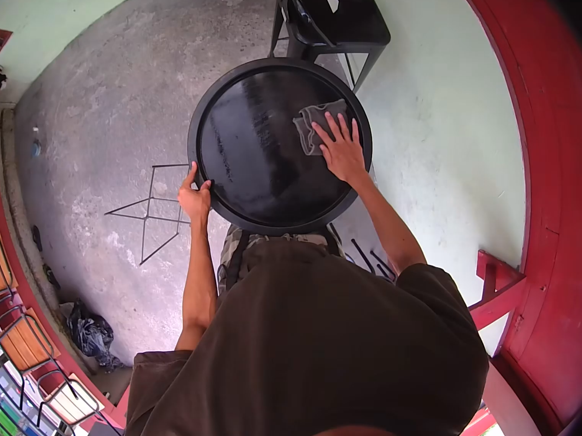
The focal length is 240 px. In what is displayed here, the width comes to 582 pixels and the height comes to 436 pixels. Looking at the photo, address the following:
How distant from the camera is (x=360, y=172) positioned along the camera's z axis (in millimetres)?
521

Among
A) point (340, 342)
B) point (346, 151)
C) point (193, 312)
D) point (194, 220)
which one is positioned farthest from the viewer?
point (346, 151)

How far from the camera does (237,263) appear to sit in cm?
50.7

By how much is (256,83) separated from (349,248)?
1.633 metres

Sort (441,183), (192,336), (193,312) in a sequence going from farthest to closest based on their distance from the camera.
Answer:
1. (441,183)
2. (193,312)
3. (192,336)

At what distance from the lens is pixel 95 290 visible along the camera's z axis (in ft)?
4.752

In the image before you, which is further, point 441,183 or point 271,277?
point 441,183

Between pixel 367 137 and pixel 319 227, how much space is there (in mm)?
271

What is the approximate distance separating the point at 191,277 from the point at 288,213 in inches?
13.57

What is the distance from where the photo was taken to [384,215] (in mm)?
443

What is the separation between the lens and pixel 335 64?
119.5 cm

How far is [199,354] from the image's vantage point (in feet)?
0.773

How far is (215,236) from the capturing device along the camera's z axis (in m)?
1.377

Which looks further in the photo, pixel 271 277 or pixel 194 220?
pixel 194 220

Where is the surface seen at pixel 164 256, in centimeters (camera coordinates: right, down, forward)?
(-85.6, 25.6, 142.3)

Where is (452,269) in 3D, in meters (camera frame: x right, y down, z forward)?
(0.624, 0.185, 0.730)

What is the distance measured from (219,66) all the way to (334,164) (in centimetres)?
110.3

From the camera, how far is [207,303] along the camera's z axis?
14.99 inches

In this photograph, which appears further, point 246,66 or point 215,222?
point 215,222

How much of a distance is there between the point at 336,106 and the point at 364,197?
0.820ft

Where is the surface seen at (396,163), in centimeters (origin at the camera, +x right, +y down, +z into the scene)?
(51.5, -26.5, 104.4)

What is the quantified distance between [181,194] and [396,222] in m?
0.465

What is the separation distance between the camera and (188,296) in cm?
38.0
